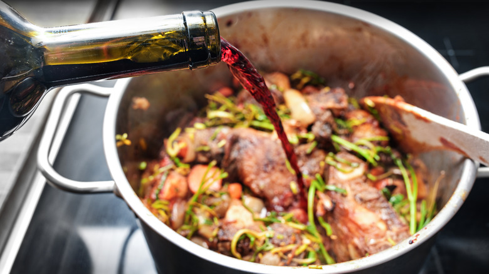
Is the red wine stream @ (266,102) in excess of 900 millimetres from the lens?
No
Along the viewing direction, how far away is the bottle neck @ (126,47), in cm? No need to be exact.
Roughly 28 centimetres
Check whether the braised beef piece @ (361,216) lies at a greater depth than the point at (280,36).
No
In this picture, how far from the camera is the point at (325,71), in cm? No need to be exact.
Roughly 47 centimetres
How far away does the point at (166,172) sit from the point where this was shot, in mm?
Roughly 423 millimetres
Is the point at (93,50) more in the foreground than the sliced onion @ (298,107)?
Yes
